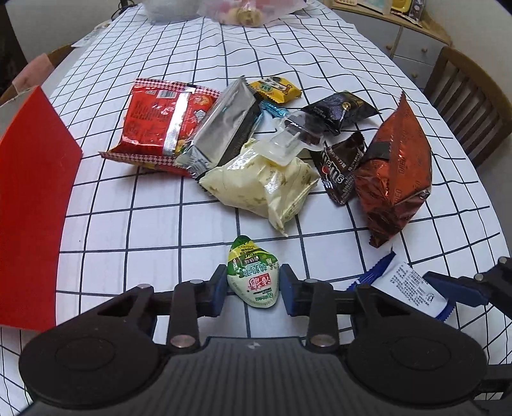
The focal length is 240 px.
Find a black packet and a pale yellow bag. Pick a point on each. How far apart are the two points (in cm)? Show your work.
Black packet: at (341, 110), depth: about 21.5 cm
Pale yellow bag: at (262, 186), depth: about 15.8 cm
Offset across the image: about 11.9 cm
Depth offset = 21.5 - 15.8 = 5.7 cm
Straight-line distance = sqrt(offset across the image^2 + depth offset^2) = sqrt(11.9^2 + 5.7^2) = 13.2 cm
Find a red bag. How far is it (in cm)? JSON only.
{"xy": [163, 122], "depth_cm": 19.1}
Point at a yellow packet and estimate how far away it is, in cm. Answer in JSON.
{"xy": [275, 91], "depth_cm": 23.7}
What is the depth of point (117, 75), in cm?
31.1
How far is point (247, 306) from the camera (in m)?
0.159
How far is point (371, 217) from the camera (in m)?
0.168
